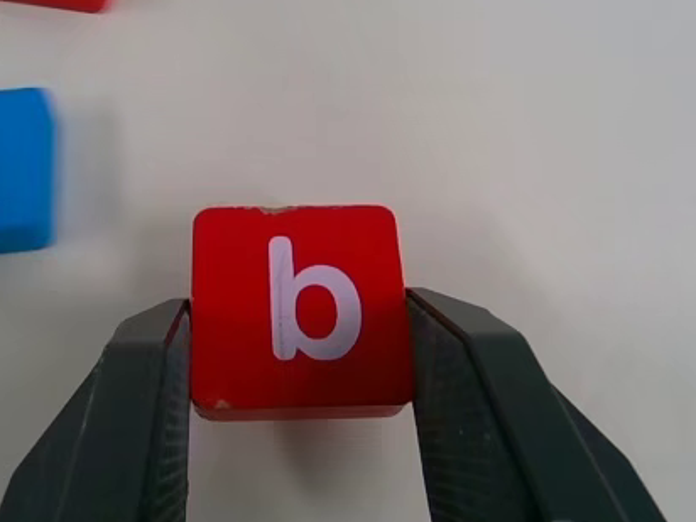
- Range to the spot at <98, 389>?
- 67 mm
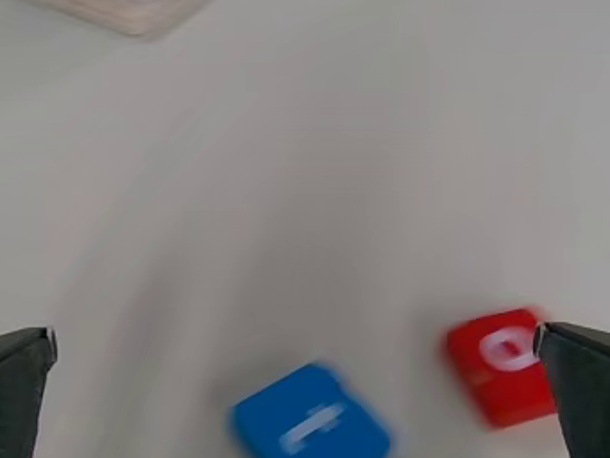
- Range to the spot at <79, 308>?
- 201 mm
